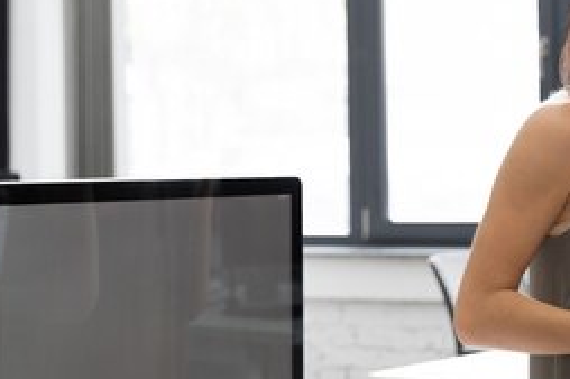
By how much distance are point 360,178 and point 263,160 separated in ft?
1.31

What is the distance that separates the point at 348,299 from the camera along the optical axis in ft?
17.6

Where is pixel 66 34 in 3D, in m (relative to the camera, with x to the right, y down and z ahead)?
(-0.77, -0.55, 6.02)

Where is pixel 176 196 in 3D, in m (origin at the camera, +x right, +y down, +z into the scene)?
(-0.13, 0.01, 2.11)

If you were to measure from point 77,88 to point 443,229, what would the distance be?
1507 millimetres

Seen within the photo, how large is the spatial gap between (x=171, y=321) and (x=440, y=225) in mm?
3313

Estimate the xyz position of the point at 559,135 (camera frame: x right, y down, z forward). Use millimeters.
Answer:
(317, -62, 1938)

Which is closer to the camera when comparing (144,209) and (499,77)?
(144,209)

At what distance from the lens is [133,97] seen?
606 cm

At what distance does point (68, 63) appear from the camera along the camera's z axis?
19.8ft

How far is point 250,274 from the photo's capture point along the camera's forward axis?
2.20 m

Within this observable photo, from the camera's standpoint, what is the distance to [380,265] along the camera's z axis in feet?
17.3

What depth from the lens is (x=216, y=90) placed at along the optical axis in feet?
19.2

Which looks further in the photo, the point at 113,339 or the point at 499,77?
the point at 499,77

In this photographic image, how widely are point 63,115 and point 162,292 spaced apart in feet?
13.1

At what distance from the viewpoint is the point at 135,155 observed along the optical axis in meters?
6.04

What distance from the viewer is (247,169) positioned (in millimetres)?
5769

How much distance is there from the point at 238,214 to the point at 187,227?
3.5 inches

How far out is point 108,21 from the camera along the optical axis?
5991 mm

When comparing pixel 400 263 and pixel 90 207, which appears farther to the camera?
pixel 400 263

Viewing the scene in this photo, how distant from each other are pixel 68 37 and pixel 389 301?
1591 millimetres
